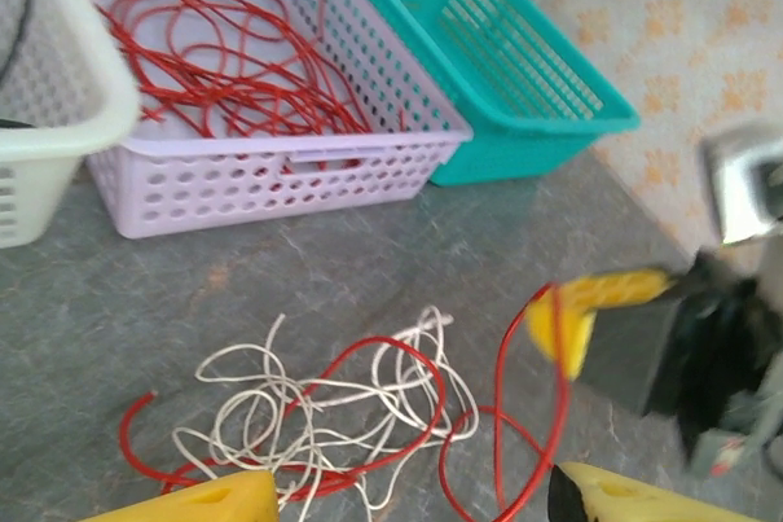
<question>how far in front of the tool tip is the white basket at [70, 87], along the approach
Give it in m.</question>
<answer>0.180 m</answer>
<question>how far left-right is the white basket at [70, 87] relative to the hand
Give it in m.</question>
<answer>0.159 m left</answer>
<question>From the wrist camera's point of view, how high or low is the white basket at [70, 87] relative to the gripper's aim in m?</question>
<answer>0.060 m up</answer>
